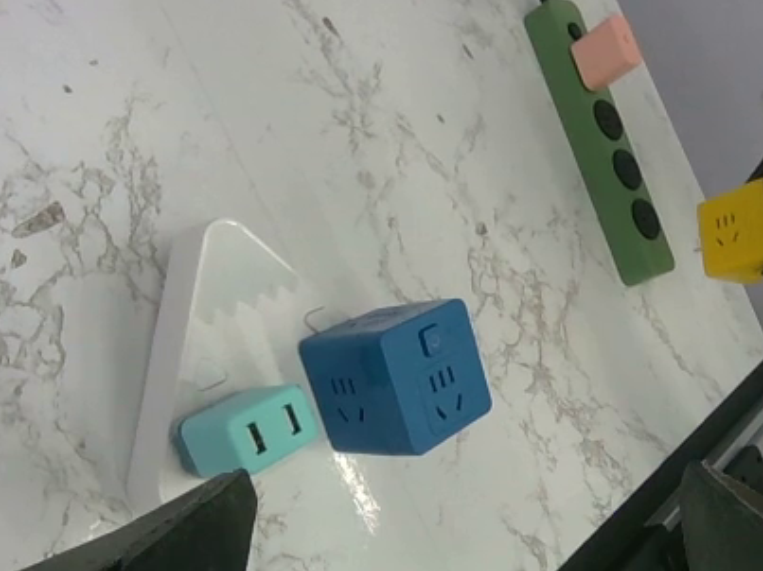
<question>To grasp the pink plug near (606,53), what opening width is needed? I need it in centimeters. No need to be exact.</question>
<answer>5 centimeters, roughly.</answer>
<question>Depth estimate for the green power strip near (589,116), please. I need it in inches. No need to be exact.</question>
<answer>About 24 inches from the camera.</answer>
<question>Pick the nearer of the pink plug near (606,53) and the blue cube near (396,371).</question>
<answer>Should be the blue cube.</answer>
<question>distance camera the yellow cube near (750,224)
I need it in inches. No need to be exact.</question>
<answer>Around 21 inches.</answer>
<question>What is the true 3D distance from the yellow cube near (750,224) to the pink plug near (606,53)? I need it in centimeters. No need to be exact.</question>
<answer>Around 18 centimeters, point to point.</answer>
